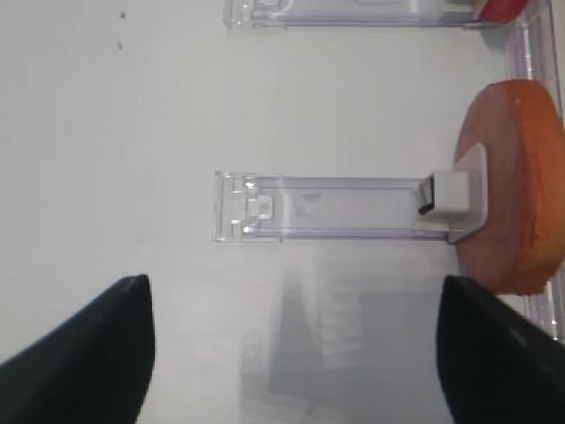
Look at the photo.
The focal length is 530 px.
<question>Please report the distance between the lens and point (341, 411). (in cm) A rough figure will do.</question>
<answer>26 cm, roughly.</answer>
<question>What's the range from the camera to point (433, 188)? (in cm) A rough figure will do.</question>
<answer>That's 24 cm.</answer>
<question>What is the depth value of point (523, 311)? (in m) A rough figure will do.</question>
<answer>0.27 m from the camera.</answer>
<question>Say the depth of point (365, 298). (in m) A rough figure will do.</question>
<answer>Somewhere near 0.27 m.</answer>
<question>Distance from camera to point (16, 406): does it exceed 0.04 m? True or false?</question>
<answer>True</answer>
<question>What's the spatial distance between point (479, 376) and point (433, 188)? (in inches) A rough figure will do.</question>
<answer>Somewhere around 6 in.</answer>
